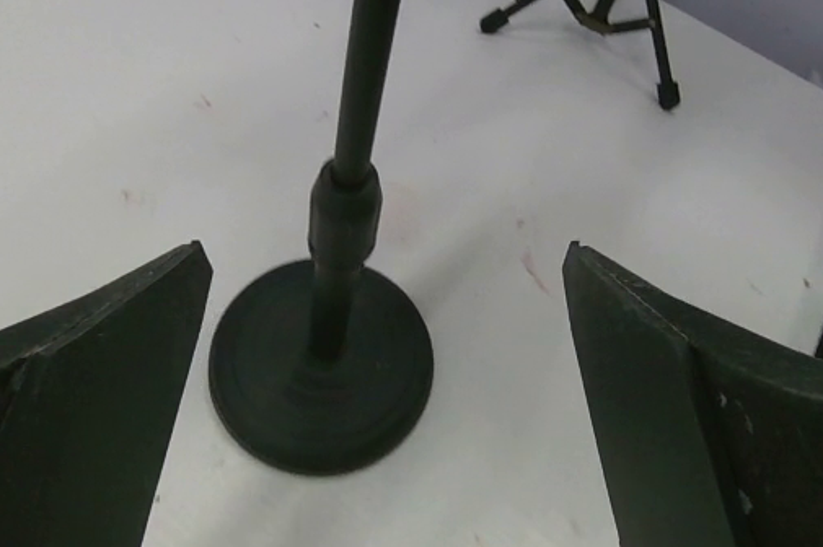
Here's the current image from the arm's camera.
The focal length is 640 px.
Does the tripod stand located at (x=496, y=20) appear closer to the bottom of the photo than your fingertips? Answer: No.
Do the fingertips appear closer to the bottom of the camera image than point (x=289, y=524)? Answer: No.
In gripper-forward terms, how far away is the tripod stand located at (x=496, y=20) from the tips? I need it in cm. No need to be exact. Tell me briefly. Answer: Still 34 centimeters.
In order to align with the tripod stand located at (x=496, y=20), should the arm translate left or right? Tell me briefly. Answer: The tripod stand located at (x=496, y=20)? right.
